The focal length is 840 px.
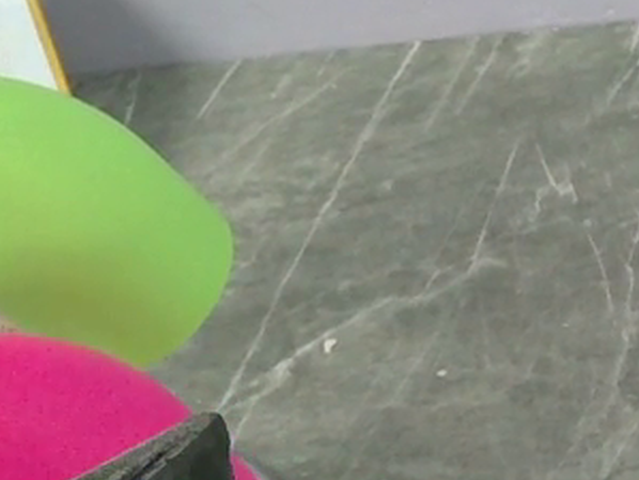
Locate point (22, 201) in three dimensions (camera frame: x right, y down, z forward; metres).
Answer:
(-0.089, -0.011, 0.280)

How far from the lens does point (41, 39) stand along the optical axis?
62.6 centimetres

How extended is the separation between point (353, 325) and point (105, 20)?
34.5cm

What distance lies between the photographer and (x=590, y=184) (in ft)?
1.655

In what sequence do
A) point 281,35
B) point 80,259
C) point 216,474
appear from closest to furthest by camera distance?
point 216,474 → point 80,259 → point 281,35

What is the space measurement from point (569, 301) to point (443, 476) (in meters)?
0.123

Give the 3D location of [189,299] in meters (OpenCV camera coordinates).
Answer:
(-0.046, 0.022, 0.315)

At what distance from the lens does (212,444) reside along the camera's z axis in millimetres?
145

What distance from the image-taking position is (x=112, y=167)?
0.972 feet

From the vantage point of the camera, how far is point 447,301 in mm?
498

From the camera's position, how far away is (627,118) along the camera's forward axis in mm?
523

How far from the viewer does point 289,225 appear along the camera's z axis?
22.89 inches

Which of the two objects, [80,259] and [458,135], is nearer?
[80,259]

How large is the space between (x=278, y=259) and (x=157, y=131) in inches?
7.17

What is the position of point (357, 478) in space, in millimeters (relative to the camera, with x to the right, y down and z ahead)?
(21, 131, 456)

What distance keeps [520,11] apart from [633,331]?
262 millimetres

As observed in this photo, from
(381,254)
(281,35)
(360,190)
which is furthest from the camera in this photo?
(281,35)

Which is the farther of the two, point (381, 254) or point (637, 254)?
point (381, 254)

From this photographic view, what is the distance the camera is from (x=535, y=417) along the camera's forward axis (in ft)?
1.422

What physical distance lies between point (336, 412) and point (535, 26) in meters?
0.312

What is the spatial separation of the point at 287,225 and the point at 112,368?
1.156ft

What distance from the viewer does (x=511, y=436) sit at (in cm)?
43.3

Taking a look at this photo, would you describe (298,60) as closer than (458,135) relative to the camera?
No
